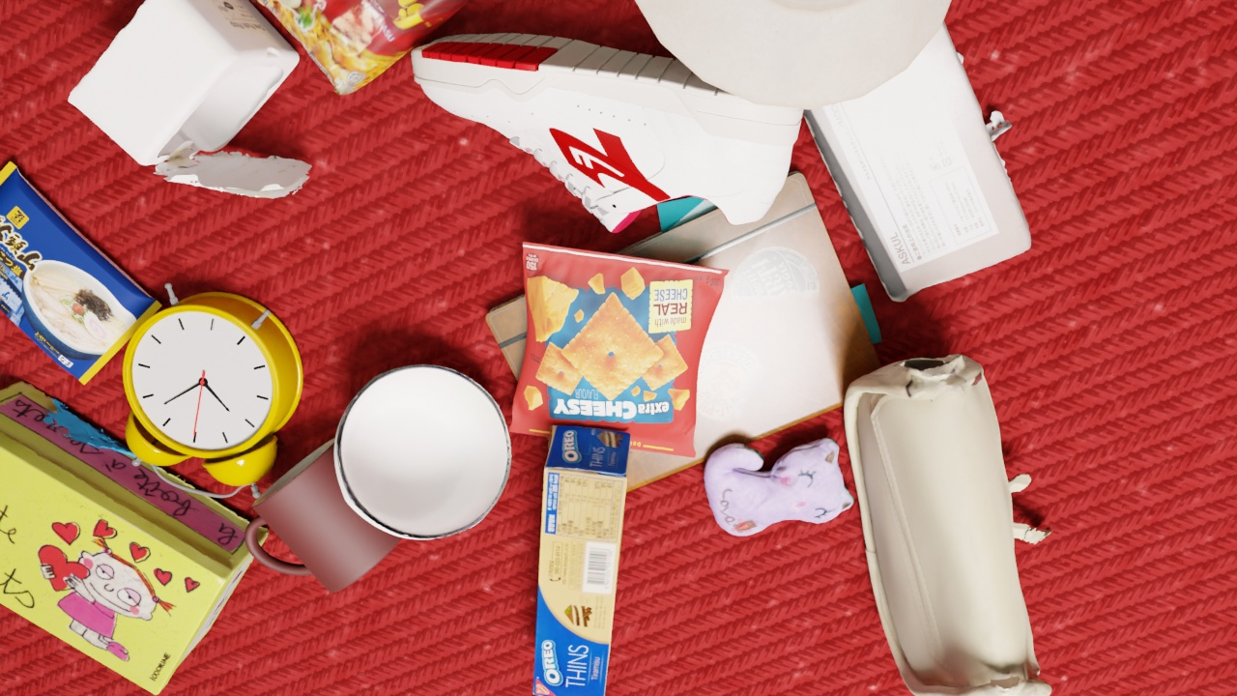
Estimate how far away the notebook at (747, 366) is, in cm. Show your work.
Opposite edges: (511, 372), (828, 233)
Physical size across the line of sight ≈ 23.8 cm
Apparent size = √((828 - 511)² + (372 - 233)²) = 346 px
Focal length ≈ 890 px
Distance = focal length · physical size / apparent size = 890 · 23.8 / 346 = 61.2 cm
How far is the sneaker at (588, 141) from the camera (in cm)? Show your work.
Opposite edges: (415, 79), (792, 153)
Physical size across the line of sight ≈ 23.5 cm
Apparent size = √((792 - 415)² + (153 - 79)²) = 384 px
Distance = focal length · physical size / apparent size = 890 · 23.5 / 384 = 54.5 cm
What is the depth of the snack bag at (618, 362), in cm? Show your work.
Opposite edges: (521, 258), (723, 286)
Physical size across the line of sight ≈ 13.5 cm
Apparent size = √((723 - 521)² + (286 - 258)²) = 204 px
Distance = focal length · physical size / apparent size = 890 · 13.5 / 204 = 58.9 cm
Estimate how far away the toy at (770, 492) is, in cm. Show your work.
Opposite edges: (707, 496), (841, 472)
Physical size across the line of sight ≈ 9.6 cm
Apparent size = √((841 - 707)² + (496 - 472)²) = 136 px
Distance = focal length · physical size / apparent size = 890 · 9.6 / 136 = 62.8 cm
